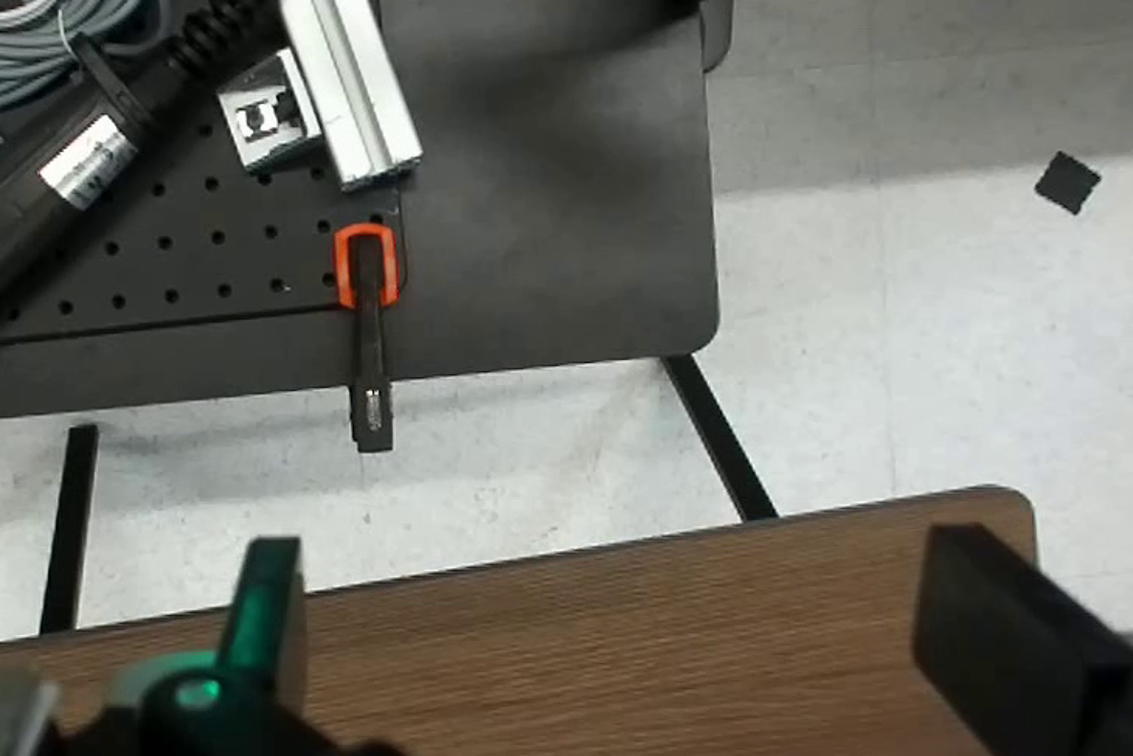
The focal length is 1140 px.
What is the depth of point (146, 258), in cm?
54.9
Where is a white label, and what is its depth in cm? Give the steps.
Pixel: (89, 162)
Edges: (59, 194), (120, 133)
Apparent size = sqrt((120 - 59)**2 + (194 - 133)**2) = 86 px
Real size ~ 3.8 cm
Depth = focal length * real size / apparent size = 1140 * 3.8 / 86 = 50.4 cm
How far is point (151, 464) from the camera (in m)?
1.265
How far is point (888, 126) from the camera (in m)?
1.243
